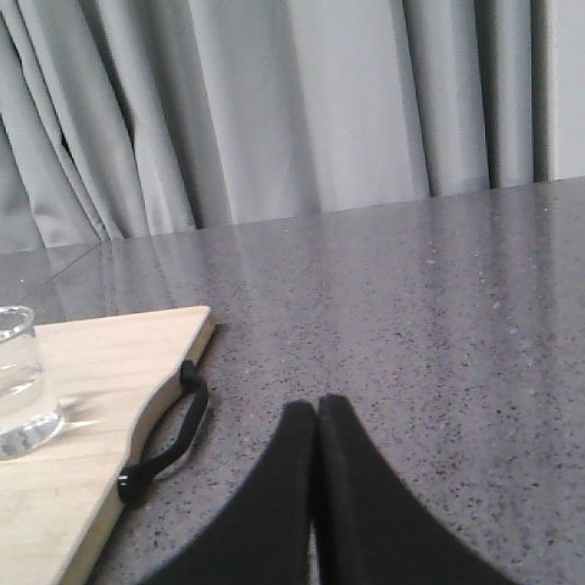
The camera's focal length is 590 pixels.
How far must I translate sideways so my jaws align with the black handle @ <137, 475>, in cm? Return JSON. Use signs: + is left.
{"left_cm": 8.1}
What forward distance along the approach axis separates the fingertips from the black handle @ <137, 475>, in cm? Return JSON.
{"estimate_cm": 12.2}
